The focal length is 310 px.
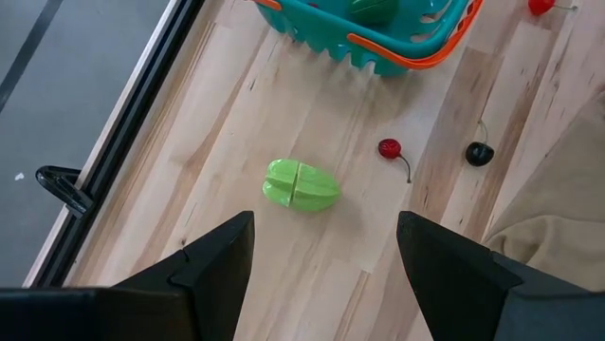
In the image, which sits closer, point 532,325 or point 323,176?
point 532,325

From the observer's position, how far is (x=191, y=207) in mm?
356

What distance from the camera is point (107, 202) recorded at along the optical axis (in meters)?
0.367

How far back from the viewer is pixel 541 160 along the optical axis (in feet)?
1.060

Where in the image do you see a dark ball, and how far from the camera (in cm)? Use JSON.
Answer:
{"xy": [480, 153], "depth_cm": 31.6}

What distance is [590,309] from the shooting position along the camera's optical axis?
0.043m

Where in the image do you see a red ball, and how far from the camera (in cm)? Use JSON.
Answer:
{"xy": [388, 149], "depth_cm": 33.2}

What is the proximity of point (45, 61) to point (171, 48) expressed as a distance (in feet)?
4.791

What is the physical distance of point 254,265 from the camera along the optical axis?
0.338 metres

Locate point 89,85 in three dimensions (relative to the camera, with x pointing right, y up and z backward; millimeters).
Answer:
(-933, 374, -1342)

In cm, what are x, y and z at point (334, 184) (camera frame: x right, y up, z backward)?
(3.3, -1.5, -32.2)

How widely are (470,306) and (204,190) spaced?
0.326 meters

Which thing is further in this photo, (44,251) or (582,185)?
(44,251)

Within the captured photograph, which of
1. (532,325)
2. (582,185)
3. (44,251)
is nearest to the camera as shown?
(532,325)

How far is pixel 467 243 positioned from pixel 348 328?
27.9cm

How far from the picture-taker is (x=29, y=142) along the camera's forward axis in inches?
52.69

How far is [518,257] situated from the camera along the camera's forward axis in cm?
30.4

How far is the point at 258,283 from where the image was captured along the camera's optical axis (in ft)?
1.099

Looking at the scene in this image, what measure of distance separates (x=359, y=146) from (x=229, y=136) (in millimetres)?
152
